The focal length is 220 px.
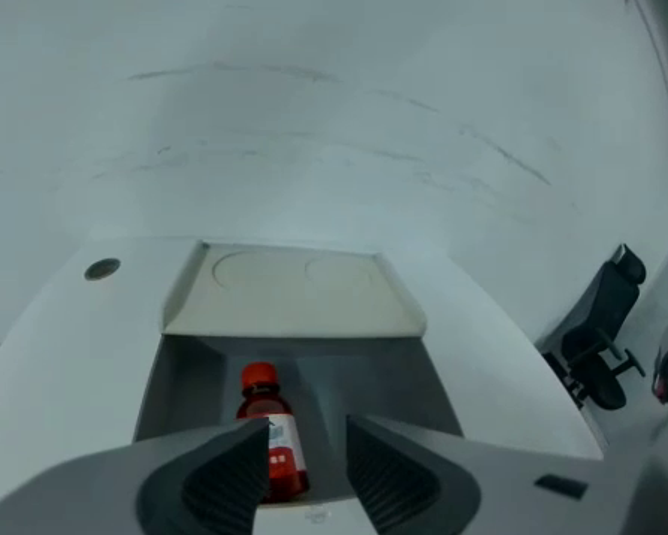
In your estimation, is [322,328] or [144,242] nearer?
[322,328]

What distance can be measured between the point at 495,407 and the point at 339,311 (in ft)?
0.742

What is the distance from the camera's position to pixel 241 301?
169 mm

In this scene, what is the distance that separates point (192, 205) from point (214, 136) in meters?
0.122

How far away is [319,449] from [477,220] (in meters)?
0.614

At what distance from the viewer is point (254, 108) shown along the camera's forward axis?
0.309 m

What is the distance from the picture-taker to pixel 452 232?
21.50 inches

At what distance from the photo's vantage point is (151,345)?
0.175m

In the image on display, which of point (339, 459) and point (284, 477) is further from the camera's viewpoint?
point (339, 459)

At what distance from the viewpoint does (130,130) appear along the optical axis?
10.11 inches

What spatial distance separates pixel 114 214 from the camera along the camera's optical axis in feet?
0.996

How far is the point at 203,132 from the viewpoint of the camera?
30.2 cm

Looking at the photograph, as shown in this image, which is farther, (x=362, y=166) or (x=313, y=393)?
(x=362, y=166)

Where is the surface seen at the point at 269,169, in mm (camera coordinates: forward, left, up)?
(364, 104, 167)

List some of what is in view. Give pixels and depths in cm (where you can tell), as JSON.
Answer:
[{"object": "bottle", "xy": [274, 438]}, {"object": "box", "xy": [290, 293], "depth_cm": 18.8}]

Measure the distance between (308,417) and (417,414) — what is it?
0.105 meters

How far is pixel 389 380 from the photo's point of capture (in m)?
0.212

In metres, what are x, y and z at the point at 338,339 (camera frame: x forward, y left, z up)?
(0.182, -0.004, -0.060)
